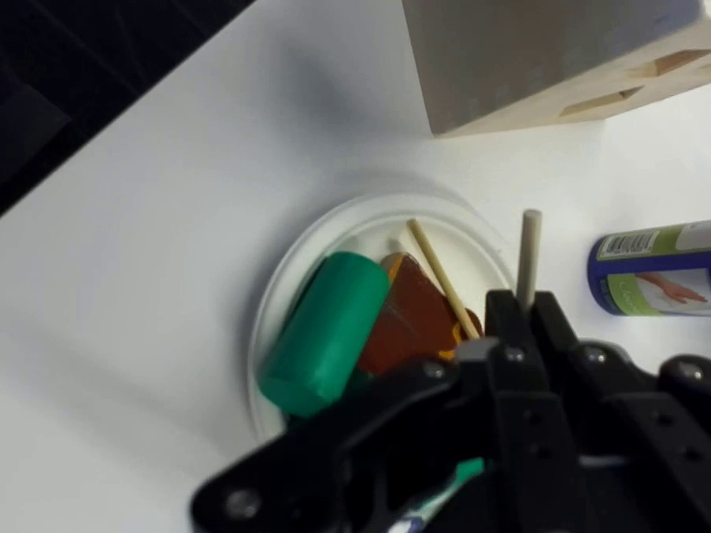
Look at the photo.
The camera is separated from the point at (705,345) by 15.5 inches.
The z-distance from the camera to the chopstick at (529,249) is 6.7 inches.
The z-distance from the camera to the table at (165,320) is 9.0 inches.
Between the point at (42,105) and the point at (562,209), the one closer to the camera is the point at (562,209).
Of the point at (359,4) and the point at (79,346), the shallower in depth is the point at (79,346).
